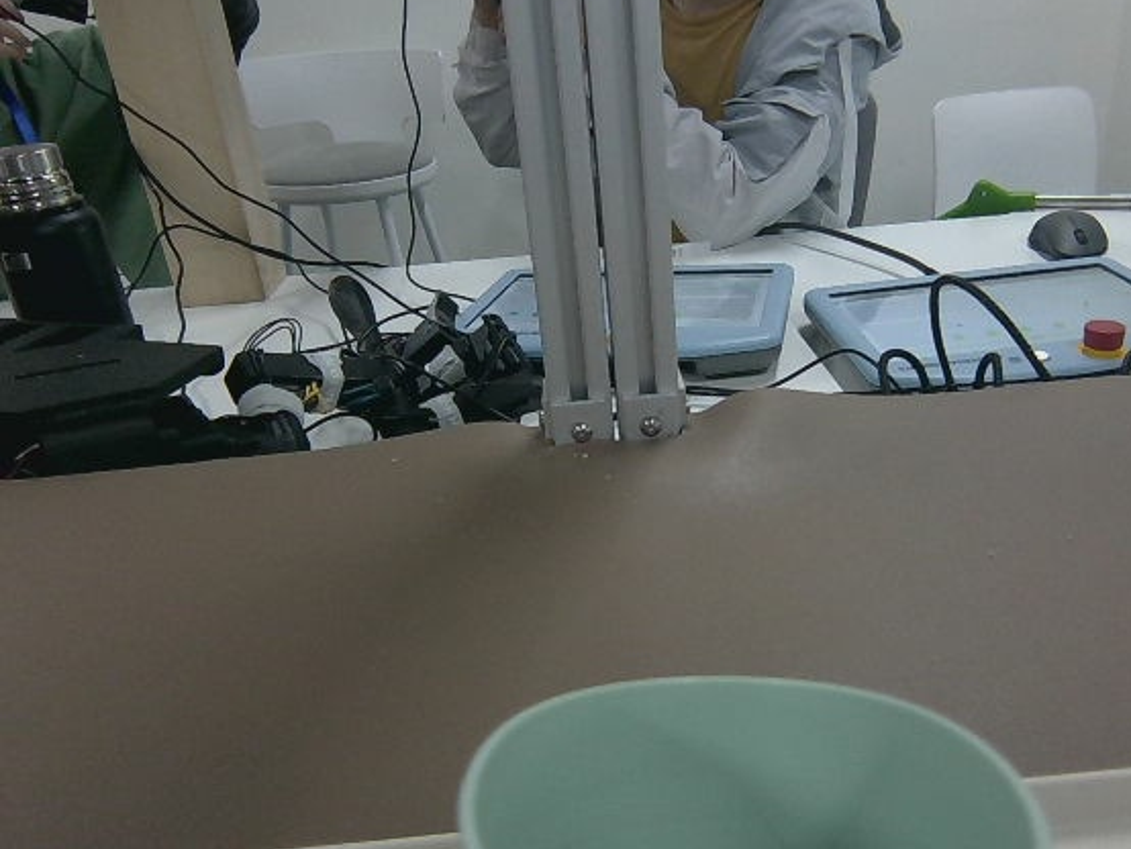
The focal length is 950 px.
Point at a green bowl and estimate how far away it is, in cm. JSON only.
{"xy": [701, 792], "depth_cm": 18.4}
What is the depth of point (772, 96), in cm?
113.7
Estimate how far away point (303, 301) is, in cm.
107.6
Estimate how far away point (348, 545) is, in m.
0.398
